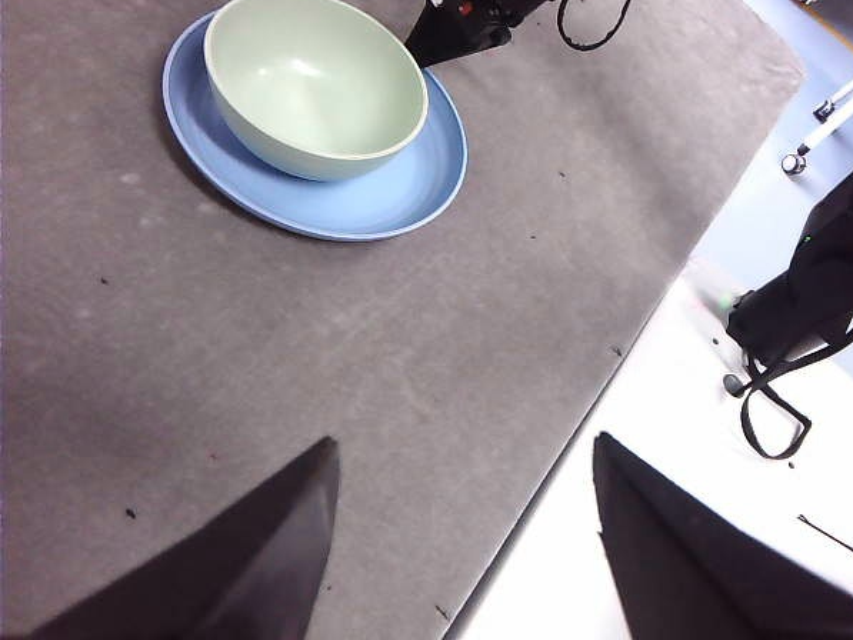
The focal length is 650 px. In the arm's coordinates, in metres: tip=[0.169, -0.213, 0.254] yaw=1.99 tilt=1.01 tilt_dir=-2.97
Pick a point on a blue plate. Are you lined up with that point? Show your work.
Blue plate: at (392, 200)
Going straight down, the gripper lands at: (290, 634)
Gap right in the image ≈ 0.026 m
Gap up in the image ≈ 0.268 m
Image right, in the arm's axes = (cos(yaw), sin(yaw)) = (cos(1.99), sin(1.99)) = (-0.407, 0.913)
Image up, in the arm's axes = (-sin(yaw), cos(yaw)) = (-0.913, -0.407)
Move = gap right × image right + gap up × image up = 0.026 × (-0.407, 0.913) + 0.268 × (-0.913, -0.407) = (-0.255, -0.085) m
Target = tip + move = (0.169, -0.213) + (-0.255, -0.085) = (-0.086, -0.298) m
Length of the move = √((-0.255)² + (-0.085)²) = 0.269 m
Lined up (within 0.02 m)? 0.269 ≥ 0.02, so no
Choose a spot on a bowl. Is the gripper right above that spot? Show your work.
Bowl: at (319, 89)
Going straight down, the gripper lands at: (290, 634)
Gap right in the image ≈ -0.036 m, after correcting for the viewing angle (in raw pixels, the point is right of the landing spot)
Gap up in the image ≈ 0.347 m
Image right, in the arm's axes = (cos(yaw), sin(yaw)) = (cos(1.99), sin(1.99)) = (-0.407, 0.913)
Image up, in the arm's axes = (-sin(yaw), cos(yaw)) = (-0.913, -0.407)
Move = gap right × image right + gap up × image up = -0.036 × (-0.407, 0.913) + 0.347 × (-0.913, -0.407) = (-0.302, -0.174) m
Target = tip + move = (0.169, -0.213) + (-0.302, -0.174) = (-0.133, -0.387) m
Length of the move = √((-0.302)² + (-0.174)²) = 0.349 m
Lined up (within 0.02 m)? 0.349 ≥ 0.02, so no
